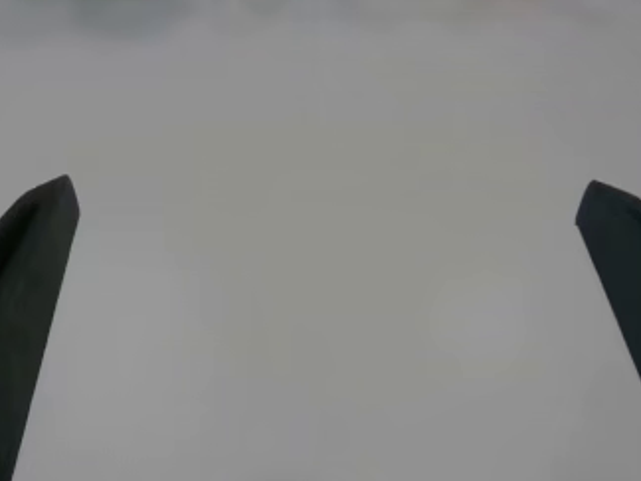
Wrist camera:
<question>If I'm looking through this camera, how far away is pixel (497, 418)? No need to be exact.</question>
<answer>10 inches</answer>
<question>Estimate the camera's range to pixel (109, 82). No need to be exact.</question>
<answer>15 inches</answer>
<question>Depth estimate for pixel (527, 383), please. No need to be exact.</question>
<answer>10 inches</answer>
<question>In terms of distance to the camera, which is greater: pixel (535, 183) or pixel (392, 305)?</question>
<answer>pixel (535, 183)</answer>
<question>Find out if pixel (196, 349) is farther than 20 inches from the camera</question>
<answer>no</answer>
